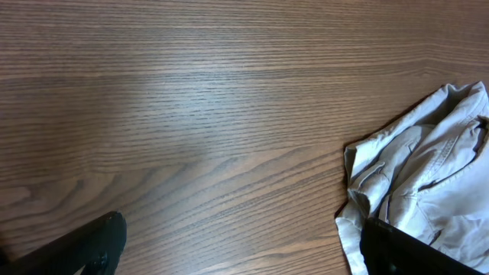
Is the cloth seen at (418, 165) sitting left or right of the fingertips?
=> right
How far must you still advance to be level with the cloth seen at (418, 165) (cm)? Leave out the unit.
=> 22.6
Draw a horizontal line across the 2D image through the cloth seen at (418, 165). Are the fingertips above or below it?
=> below
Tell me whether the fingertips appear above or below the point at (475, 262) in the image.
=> above
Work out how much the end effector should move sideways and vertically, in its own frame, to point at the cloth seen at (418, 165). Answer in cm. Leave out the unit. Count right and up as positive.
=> (24.5, -11.5)
